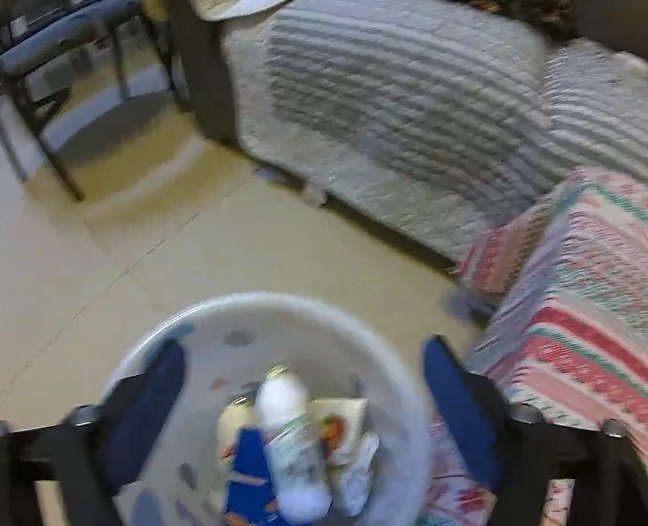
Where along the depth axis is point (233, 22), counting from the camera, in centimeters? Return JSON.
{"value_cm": 49.2}
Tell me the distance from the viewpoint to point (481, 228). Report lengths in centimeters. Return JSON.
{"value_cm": 45.3}
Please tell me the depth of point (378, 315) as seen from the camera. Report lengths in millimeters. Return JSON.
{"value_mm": 552}
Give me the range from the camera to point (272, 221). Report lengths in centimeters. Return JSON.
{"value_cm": 67.5}
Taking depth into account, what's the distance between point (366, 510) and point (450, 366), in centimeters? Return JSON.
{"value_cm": 19.8}
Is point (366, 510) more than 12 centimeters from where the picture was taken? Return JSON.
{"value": true}
